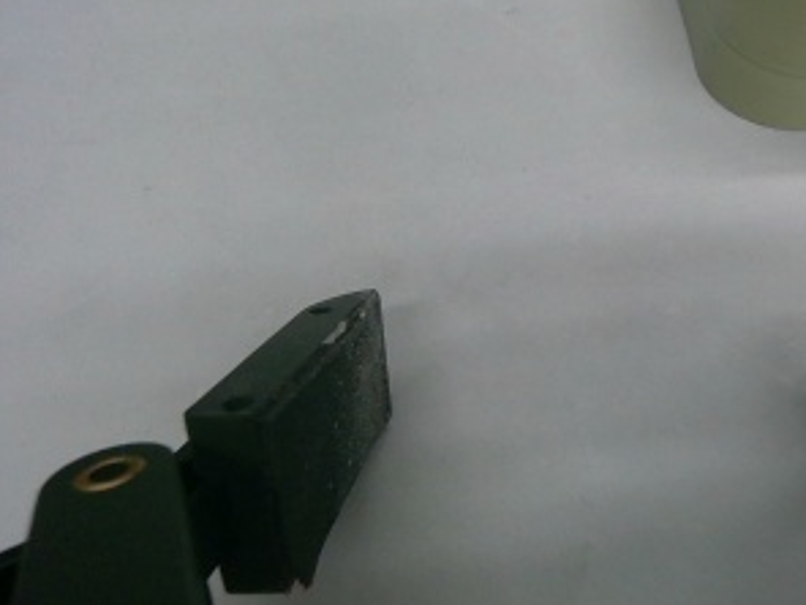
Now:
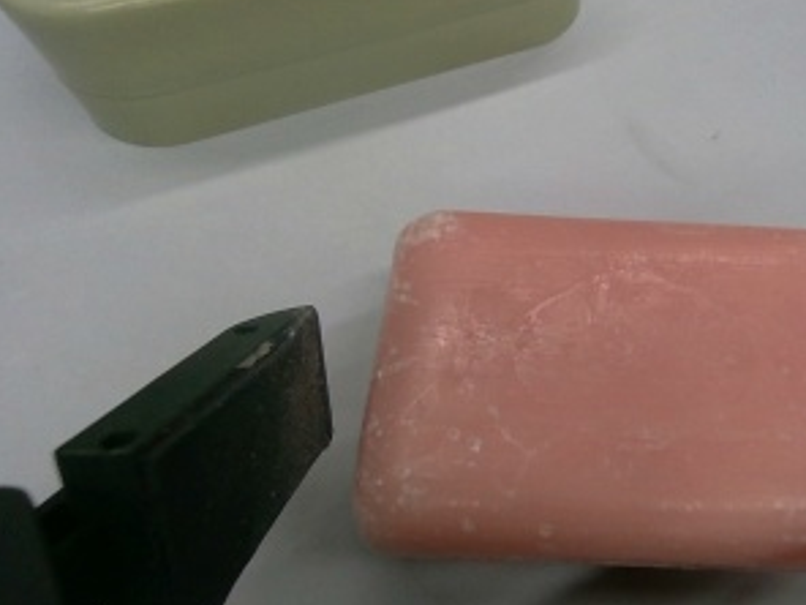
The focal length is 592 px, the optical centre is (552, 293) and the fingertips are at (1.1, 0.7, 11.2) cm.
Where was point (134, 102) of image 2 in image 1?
[802, 81]
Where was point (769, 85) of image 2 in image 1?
out of view
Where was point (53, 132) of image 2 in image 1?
[671, 93]
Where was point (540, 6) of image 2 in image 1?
out of view
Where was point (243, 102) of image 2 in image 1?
out of view
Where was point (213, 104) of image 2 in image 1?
out of view
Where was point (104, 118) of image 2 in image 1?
[733, 91]
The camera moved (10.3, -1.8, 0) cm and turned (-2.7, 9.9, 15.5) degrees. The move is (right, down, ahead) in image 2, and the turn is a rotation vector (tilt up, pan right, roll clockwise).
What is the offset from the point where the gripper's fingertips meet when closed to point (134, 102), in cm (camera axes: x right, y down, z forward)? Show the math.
Same point in image 1: (802, 81)
Lens distortion: small
Corrected for the turn = (802, 81) rotated by (2.7, -9.9, -15.5) degrees = (627, 16)
Shift in x = 627 − 134 = 493 px
Pixels from centre = 627 − 552 = 75 px
Depth = (focal length × move right − pixels from centre × move ahead) ÷ shift = (592 × 10.3 − 75 × 0) ÷ 493 = (6097.6 − 0) ÷ 493 = 6097.6 ÷ 493 = 12.4 cm
Right of the camera ≈ -8.9 cm
Down from the camera ≈ -4.1 cm
Offset = (right, down, depth) − fingertips = (-8.9, -4.1, 12.4) − (1.1, 0.7, 11.2) = (-10.0, -4.8, 1.2) cm
Is that point where the fingertips would close? no
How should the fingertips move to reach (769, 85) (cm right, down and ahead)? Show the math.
Same point in image 1: out of view, so can't triangulate
Depth by eye ≈ 14.9 cm
Right of the camera = (x − centre x) × depth ÷ focal length = (769 − 552) × 14.9 ÷ 592 = 5.5 cm
Down from the camera = (y − centre y) × depth ÷ focal length = (85 − 293) × 14.9 ÷ 592 = -5.2 cm
Offset = (right, down, depth) − fingertips = (5.5, -5.2, 14.9) − (1.1, 0.7, 11.2) = (4.4, -5.9, 3.7) cm
Is that point where the fingertips would close? no
